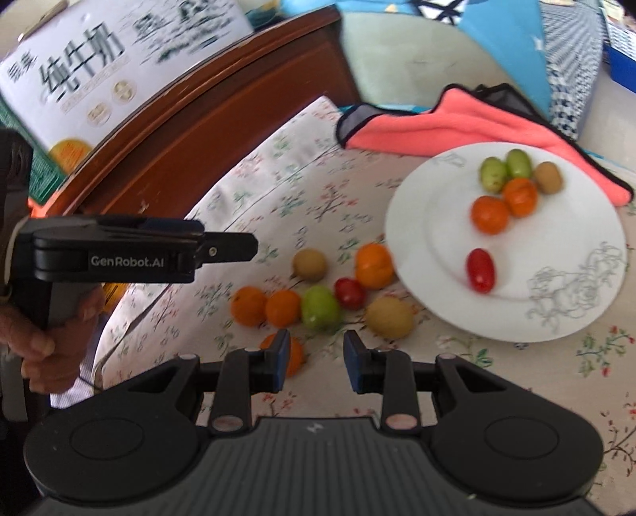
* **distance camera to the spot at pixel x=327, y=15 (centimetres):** 32.2
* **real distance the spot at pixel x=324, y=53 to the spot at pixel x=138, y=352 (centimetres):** 48.7
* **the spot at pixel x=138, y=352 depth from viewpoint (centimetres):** 28.6
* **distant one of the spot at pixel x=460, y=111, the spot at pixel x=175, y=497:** spot at pixel x=460, y=111
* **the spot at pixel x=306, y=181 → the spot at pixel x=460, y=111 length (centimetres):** 19.8
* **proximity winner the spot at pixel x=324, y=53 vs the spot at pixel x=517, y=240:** spot at pixel x=517, y=240
